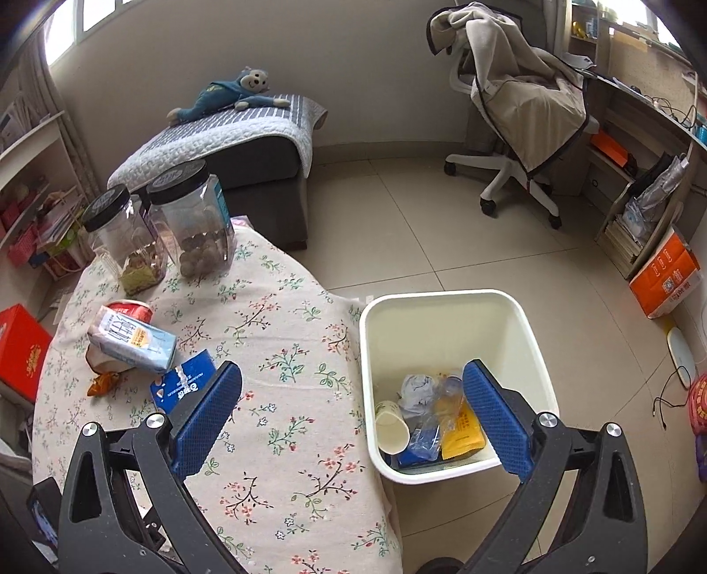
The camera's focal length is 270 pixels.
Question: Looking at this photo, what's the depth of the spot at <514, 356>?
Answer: Around 32 cm

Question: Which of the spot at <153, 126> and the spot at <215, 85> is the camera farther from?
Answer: The spot at <153, 126>

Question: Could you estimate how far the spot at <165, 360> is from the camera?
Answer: Around 25 cm

